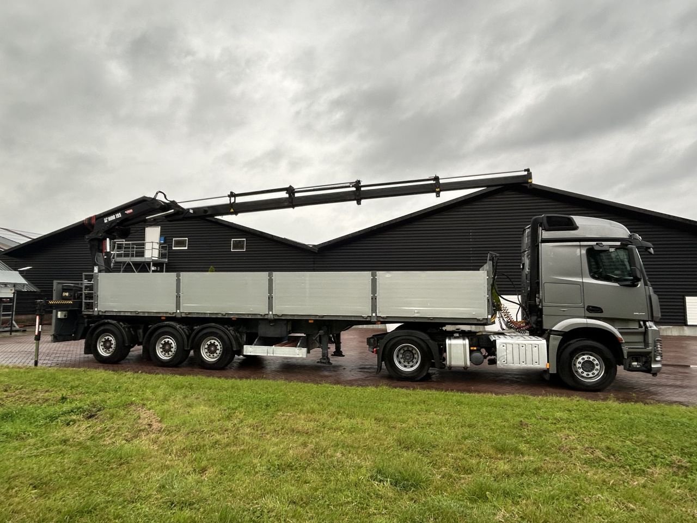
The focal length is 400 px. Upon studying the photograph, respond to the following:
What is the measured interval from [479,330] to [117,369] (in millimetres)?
8812

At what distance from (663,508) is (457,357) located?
5.51 meters

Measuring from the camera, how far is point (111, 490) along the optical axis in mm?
3348

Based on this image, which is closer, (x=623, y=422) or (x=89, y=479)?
(x=89, y=479)

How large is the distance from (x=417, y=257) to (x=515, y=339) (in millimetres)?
13292

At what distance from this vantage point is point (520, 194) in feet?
68.3

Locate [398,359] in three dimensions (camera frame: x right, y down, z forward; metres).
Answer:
(1.13, 2.19, 9.00)

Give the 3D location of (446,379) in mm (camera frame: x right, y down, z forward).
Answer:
(2240, 2699, 9148)

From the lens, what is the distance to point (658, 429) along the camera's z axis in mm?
4965

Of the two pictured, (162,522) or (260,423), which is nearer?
(162,522)

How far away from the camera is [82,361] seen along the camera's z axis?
11227mm

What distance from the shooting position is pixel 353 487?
136 inches

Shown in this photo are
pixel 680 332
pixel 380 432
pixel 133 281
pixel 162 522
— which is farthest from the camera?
pixel 680 332

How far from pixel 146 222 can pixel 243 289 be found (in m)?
5.38

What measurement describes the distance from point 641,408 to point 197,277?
9361 millimetres

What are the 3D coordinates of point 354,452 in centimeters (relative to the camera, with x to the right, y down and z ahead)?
(6, 201, 422)

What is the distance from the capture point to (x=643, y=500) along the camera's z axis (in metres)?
3.32

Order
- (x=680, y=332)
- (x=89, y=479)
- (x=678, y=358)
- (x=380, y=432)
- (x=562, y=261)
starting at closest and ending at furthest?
(x=89, y=479), (x=380, y=432), (x=562, y=261), (x=678, y=358), (x=680, y=332)

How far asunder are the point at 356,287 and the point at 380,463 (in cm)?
549

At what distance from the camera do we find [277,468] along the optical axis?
384 centimetres

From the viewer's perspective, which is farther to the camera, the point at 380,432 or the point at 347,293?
the point at 347,293

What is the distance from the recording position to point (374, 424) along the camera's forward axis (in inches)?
203

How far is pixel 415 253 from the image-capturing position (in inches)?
856
